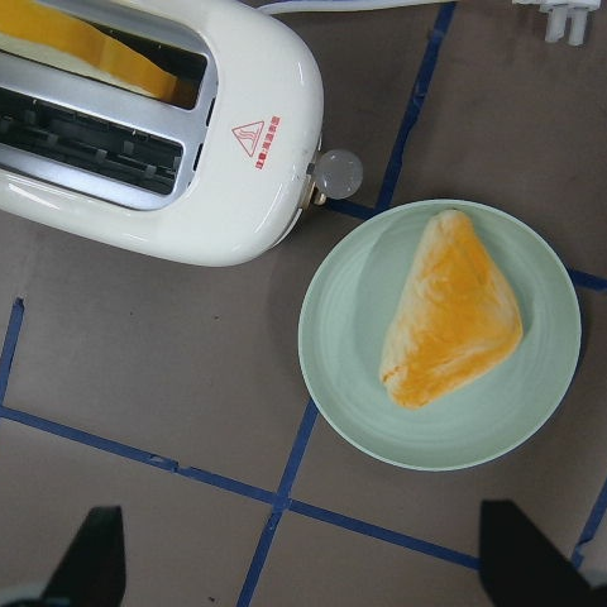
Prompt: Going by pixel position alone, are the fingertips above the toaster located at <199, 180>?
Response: Nope.

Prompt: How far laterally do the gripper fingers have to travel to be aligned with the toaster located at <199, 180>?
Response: Left 39 mm.

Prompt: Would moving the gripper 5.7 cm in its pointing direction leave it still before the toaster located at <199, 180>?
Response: Yep.

